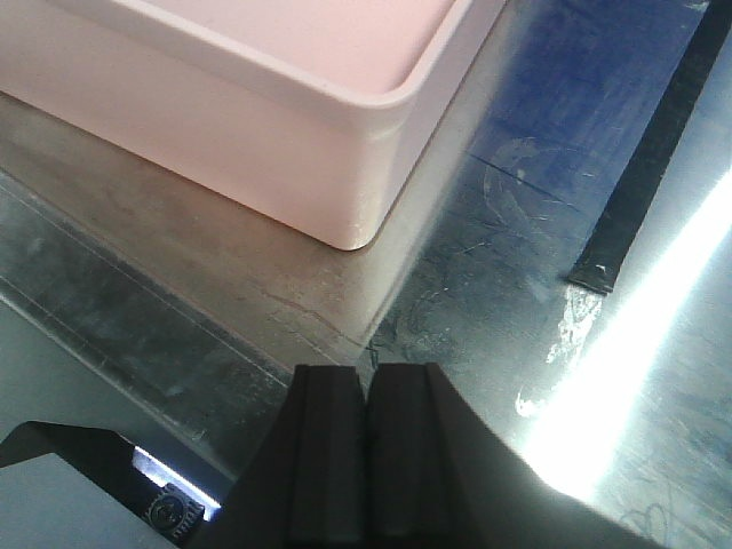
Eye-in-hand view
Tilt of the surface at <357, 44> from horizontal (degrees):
3
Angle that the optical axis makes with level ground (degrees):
61
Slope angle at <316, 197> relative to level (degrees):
81
